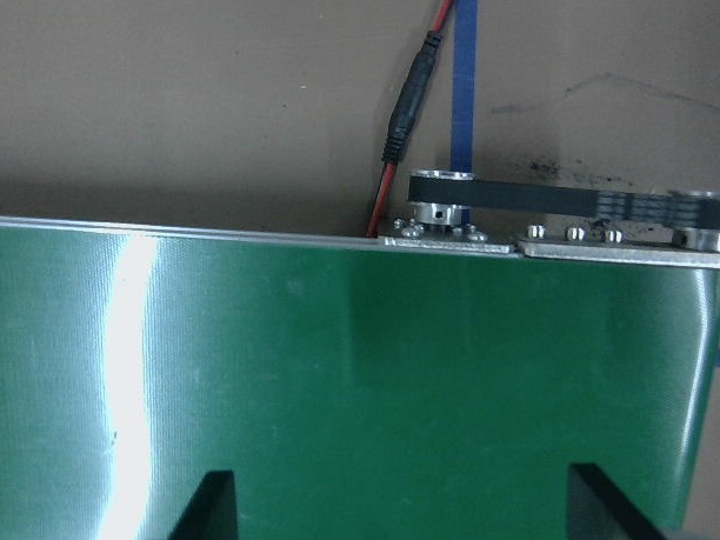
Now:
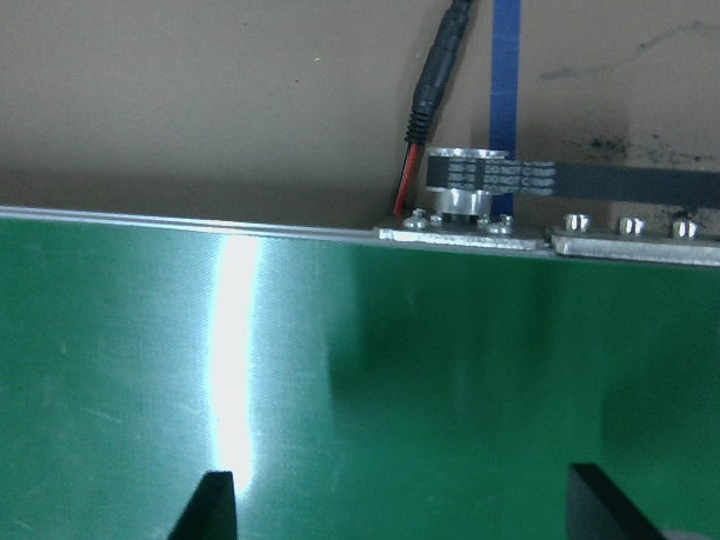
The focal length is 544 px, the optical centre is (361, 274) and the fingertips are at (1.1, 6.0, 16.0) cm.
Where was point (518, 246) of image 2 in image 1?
[495, 250]
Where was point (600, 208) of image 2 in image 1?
[537, 219]
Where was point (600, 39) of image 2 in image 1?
[537, 83]
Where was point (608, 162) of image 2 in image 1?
[544, 182]
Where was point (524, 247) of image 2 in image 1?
[500, 251]
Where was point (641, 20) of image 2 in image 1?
[568, 70]
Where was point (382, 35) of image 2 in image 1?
[362, 71]
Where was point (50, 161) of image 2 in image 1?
[33, 171]
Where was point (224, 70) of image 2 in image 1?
[216, 92]
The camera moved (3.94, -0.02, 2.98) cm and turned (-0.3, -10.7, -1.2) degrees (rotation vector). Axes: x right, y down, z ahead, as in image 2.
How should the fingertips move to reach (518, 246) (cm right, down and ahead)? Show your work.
In image 1: (495, 250)
Lens distortion: small
Corrected for the turn = (495, 250) rotated by (0.3, 10.7, 1.2) degrees = (610, 250)
Disparity in x = 610 − 518 = 92 px
Pixels from centre = 610 − 361 = 249 px
Depth = (focal length × move right − pixels from centre × move ahead) / disparity = (544 × 3.94 − 249 × 2.98) / 92 = (2143.36 − 742.02) / 92 = 1401.34 / 92 = 15.2 cm
Right of the camera = (x − centre x) × depth / focal length = (518 − 361) × 15.2 / 544 = 4.4 cm
Down from the camera = (y − centre y) × depth / focal length = (246 − 274) × 15.2 / 544 = -0.8 cm
Offset = (right, down, depth) − fingertips = (4.4, -0.8, 15.2) − (1.1, 6.0, 16.0) = (3.3, -6.8, -0.8) cm
Between the fingers? no
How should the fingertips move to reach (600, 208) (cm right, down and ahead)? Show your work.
In image 1: (537, 219)
Lens distortion: small
Corrected for the turn = (537, 219) rotated by (0.3, 10.7, 1.2) degrees = (659, 216)
Disparity in x = 659 − 600 = 59 px
Pixels from centre = 659 − 361 = 298 px
Depth = (focal length × move right − pixels from centre × move ahead) / disparity = (544 × 3.94 − 298 × 2.98) / 59 = (2143.36 − 888.04) / 59 = 1255.32 / 59 = 21.3 cm
Right of the camera = (x − centre x) × depth / focal length = (600 − 361) × 21.3 / 544 = 9.4 cm
Down from the camera = (y − centre y) × depth / focal length = (208 − 274) × 21.3 / 544 = -2.6 cm
Offset = (right, down, depth) − fingertips = (9.4, -2.6, 21.3) − (1.1, 6.0, 16.0) = (8.3, -8.6, 5.3) cm
Between the fingers? no
